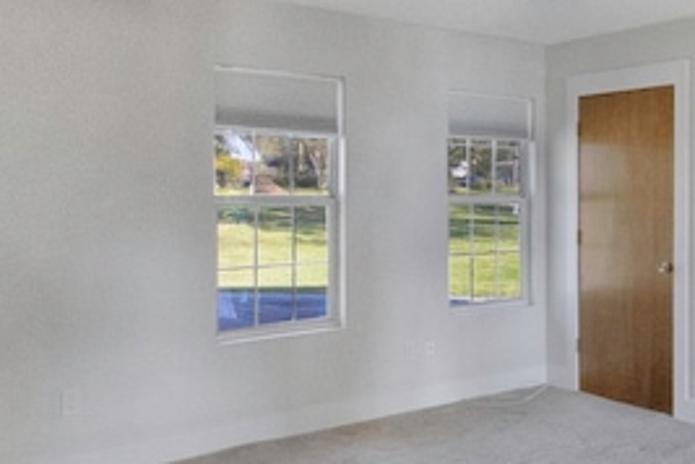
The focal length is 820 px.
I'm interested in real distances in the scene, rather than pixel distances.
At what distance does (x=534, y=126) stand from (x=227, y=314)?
96.4 inches

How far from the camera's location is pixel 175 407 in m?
4.45

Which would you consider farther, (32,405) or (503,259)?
(503,259)

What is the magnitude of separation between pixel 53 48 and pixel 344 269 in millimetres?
1902

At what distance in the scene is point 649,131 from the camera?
4.79 metres

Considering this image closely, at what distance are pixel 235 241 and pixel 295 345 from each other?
672 millimetres

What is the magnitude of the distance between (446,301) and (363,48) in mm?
1672

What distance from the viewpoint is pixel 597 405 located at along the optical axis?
16.6 ft

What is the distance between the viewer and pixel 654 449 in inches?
165

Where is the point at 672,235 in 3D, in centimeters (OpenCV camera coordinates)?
(195, 3, 468)

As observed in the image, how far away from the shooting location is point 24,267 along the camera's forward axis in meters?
4.05

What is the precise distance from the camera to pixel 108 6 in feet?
13.7

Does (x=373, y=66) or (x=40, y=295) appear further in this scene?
(x=373, y=66)

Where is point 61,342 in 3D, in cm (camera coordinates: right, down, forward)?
(-129, 50, 415)

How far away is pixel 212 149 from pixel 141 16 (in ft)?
2.45

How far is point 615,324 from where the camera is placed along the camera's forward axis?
513 cm

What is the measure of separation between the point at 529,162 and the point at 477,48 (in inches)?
35.9

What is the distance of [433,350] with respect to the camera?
5219mm

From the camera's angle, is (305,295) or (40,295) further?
(305,295)

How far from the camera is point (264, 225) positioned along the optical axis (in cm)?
470

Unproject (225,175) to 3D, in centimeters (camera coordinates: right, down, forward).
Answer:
(-63, -31, 457)
